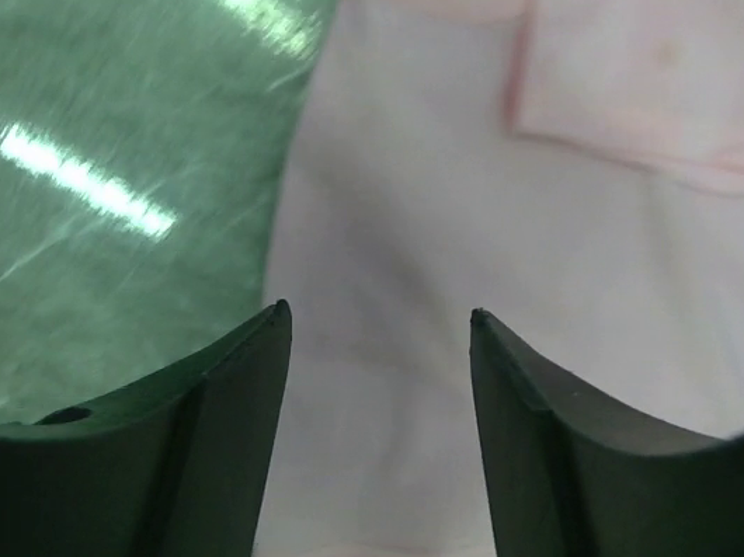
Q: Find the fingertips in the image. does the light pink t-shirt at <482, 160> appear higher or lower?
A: higher
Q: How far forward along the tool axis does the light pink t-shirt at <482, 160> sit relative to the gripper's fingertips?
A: approx. 0.09m
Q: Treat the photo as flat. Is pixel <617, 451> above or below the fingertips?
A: below
